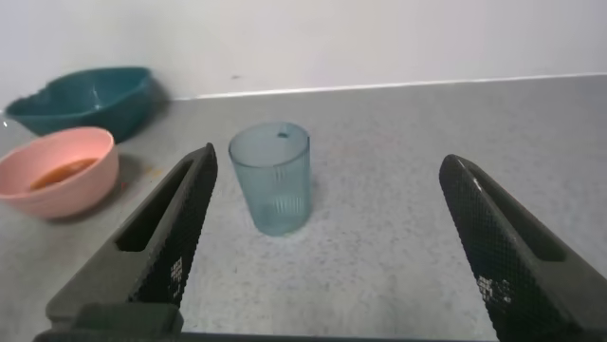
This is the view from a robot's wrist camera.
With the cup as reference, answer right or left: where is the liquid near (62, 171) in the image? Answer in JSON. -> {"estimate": "left"}
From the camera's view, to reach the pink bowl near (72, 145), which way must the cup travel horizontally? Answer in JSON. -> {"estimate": "left"}
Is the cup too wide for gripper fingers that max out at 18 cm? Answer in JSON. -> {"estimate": false}
